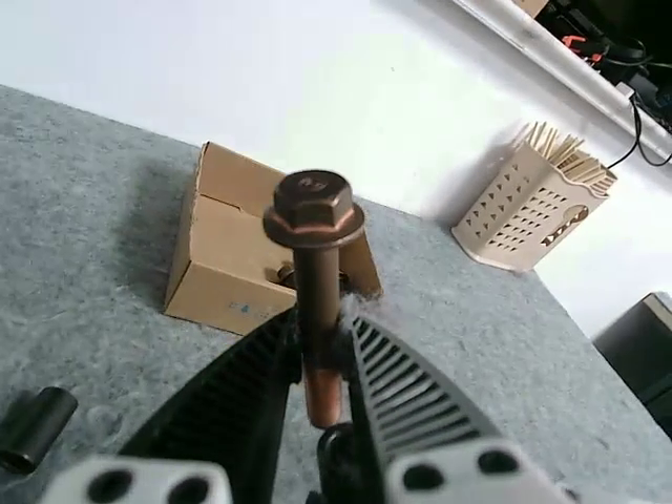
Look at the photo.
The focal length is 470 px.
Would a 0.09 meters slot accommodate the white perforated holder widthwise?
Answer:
no
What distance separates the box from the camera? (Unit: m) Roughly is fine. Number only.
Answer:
0.30
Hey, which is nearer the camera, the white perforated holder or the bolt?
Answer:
bolt
